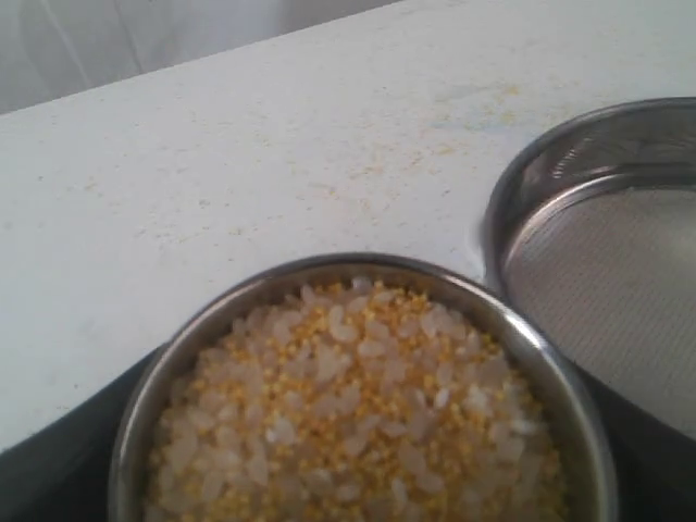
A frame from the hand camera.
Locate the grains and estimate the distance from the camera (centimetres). (360, 424), 8 centimeters
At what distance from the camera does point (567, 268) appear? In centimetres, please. 25
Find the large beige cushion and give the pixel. Large beige cushion not found
